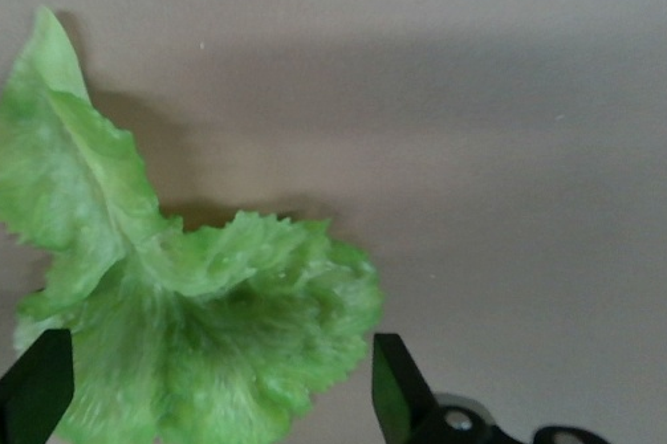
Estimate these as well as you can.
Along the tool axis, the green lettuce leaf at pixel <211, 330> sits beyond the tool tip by 0.7 in.
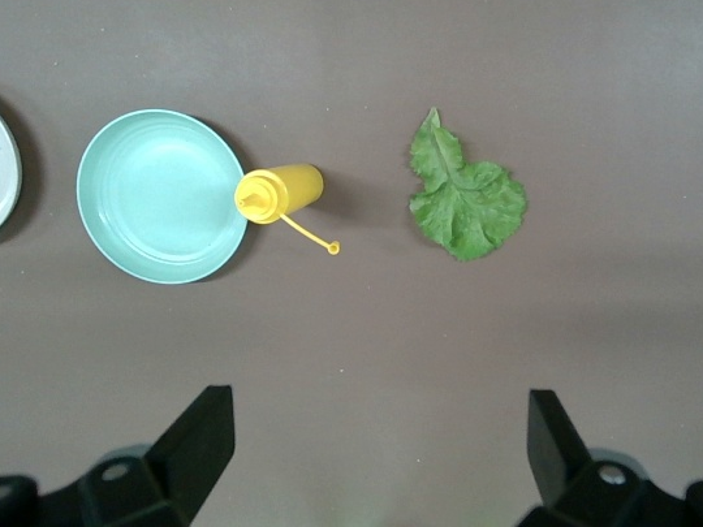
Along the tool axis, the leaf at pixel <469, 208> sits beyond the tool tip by 16.0 in.
